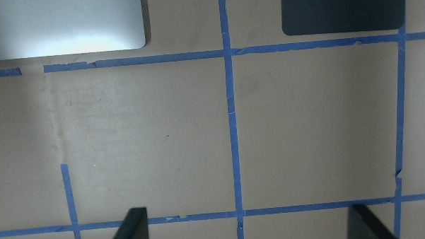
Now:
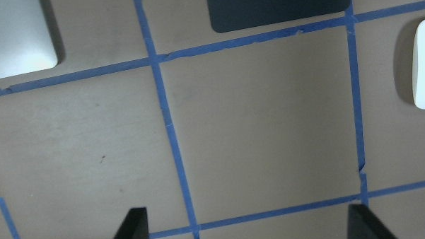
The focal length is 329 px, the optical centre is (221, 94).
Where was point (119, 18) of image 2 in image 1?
[203, 13]
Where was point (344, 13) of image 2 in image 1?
[397, 31]
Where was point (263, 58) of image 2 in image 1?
[323, 62]
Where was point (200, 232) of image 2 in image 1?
[244, 218]
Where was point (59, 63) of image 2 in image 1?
[144, 45]
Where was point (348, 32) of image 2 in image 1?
[399, 48]
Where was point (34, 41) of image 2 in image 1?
[127, 23]
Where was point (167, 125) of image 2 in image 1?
[230, 113]
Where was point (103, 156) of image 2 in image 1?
[167, 135]
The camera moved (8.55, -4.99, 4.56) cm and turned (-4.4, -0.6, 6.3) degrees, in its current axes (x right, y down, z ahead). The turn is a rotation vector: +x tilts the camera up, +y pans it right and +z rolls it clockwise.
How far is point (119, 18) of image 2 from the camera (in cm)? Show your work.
Same point in image 1: (203, 13)
Lens distortion: small
With the camera's turn undone = (203, 13) rotated by (4.4, 0.6, -6.3) degrees = (196, -12)
Parallax in x = 196 − 119 = 77 px
Pixels from centre = 196 − 221 = -25 px
Depth = (focal length × move right − pixels from centre × move ahead) ÷ parallax = (329 × 8.55 − (-25) × 4.56) ÷ 77 = (2812.95 − (-114)) ÷ 77 = 2926.95 ÷ 77 = 38.0 cm
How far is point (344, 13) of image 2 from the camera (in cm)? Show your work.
Same point in image 1: (397, 31)
Lens distortion: small
With the camera's turn undone = (397, 31) rotated by (4.4, 0.6, -6.3) degrees = (395, -16)
Parallax in x = 395 − 344 = 51 px
Pixels from centre = 395 − 221 = 174 px
Depth = (focal length × move right − pixels from centre × move ahead) ÷ parallax = (329 × 8.55 − 174 × 4.56) ÷ 51 = (2812.95 − 793.44) ÷ 51 = 2019.51 ÷ 51 = 39.6 cm
